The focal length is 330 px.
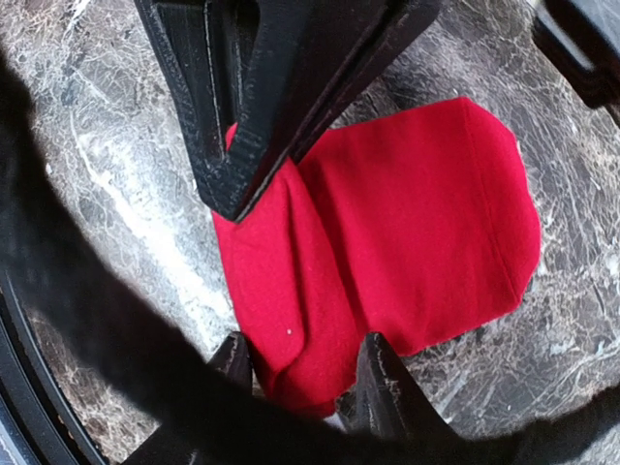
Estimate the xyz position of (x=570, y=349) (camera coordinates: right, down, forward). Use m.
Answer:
(0.119, 0.051, 0.107)

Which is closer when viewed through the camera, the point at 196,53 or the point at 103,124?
the point at 196,53

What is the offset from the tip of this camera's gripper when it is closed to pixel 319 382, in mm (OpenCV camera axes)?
(4, 10, 3)

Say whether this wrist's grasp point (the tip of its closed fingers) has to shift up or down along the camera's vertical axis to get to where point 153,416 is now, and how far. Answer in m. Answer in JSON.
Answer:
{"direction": "down", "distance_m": 0.040}

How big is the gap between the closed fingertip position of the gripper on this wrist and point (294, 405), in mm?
19

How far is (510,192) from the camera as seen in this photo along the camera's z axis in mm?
100

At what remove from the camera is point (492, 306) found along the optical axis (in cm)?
10.0

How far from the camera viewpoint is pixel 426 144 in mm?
105

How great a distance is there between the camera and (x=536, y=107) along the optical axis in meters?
0.113

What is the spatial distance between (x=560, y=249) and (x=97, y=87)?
20.6 cm

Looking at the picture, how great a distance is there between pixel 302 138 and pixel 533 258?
0.298 ft

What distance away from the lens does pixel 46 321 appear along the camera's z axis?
4.22 inches

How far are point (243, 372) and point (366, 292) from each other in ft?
0.148

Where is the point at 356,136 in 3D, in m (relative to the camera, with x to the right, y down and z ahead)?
(0.018, -0.032, 0.106)

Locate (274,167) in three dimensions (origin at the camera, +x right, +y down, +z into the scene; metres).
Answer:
(-0.006, -0.016, 0.080)

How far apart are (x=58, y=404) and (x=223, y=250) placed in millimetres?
110

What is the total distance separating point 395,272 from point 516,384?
0.077 m

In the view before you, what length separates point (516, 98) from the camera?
113 millimetres

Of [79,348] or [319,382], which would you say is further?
[79,348]

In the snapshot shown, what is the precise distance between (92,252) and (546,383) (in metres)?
0.194

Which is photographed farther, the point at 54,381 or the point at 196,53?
the point at 54,381

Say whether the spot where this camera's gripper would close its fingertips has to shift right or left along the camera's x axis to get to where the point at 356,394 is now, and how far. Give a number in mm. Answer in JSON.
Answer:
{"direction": "right", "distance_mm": 18}

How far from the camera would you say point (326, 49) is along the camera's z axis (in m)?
0.050

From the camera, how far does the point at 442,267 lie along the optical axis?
0.101m

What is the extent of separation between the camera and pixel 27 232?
109 mm
